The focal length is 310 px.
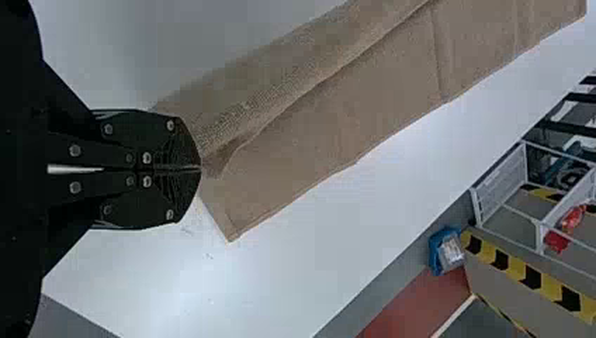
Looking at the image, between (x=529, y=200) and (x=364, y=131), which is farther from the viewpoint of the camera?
(x=529, y=200)

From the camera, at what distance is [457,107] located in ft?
1.68

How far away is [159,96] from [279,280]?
30.1cm

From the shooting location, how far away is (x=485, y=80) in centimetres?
52.7

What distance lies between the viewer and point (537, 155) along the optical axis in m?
2.37

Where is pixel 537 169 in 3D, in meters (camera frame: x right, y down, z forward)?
(1.855, 0.016, 2.384)

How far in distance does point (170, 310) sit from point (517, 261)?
222.2 centimetres

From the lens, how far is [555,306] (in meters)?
1.76

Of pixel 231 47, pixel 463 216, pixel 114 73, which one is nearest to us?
pixel 114 73

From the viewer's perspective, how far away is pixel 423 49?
1.431ft

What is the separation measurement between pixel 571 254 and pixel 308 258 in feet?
7.08

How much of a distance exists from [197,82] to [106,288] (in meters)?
0.25

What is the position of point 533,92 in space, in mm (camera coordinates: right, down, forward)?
(466, -152, 610)

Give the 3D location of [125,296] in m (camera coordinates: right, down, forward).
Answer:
(-0.202, 0.147, 0.346)

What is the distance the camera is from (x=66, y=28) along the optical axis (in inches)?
9.82

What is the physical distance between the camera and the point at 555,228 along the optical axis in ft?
5.79

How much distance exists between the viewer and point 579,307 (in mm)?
1645

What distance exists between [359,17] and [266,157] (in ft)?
0.66

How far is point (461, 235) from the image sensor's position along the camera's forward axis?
2229 mm

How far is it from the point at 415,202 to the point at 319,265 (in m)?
0.21

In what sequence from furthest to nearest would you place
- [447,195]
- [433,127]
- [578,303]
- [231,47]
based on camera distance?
[578,303] → [447,195] → [433,127] → [231,47]

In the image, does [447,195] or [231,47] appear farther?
[447,195]
